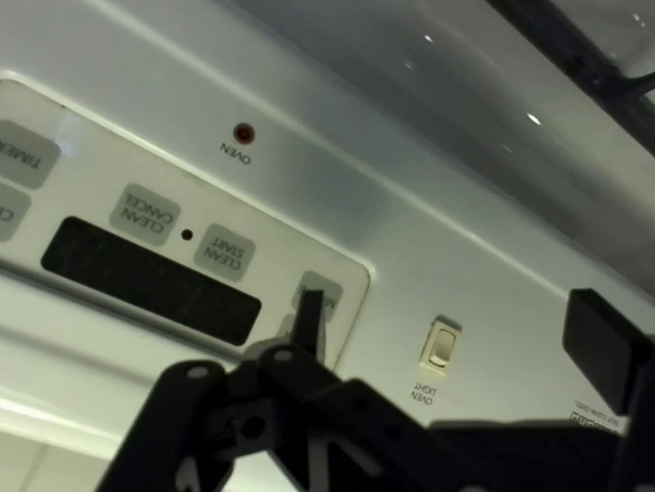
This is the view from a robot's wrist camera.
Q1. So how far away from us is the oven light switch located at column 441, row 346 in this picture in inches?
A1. roughly 8.5 inches

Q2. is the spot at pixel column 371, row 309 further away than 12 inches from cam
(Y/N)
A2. N

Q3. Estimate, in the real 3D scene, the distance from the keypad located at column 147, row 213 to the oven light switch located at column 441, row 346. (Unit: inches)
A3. roughly 5.2 inches

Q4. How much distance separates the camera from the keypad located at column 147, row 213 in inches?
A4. roughly 6.8 inches

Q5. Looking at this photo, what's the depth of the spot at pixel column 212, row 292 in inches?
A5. roughly 7.1 inches

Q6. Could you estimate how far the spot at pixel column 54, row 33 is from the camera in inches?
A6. roughly 6.3 inches

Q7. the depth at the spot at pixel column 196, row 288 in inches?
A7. roughly 7.0 inches

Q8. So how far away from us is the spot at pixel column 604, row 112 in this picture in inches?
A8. roughly 12.3 inches

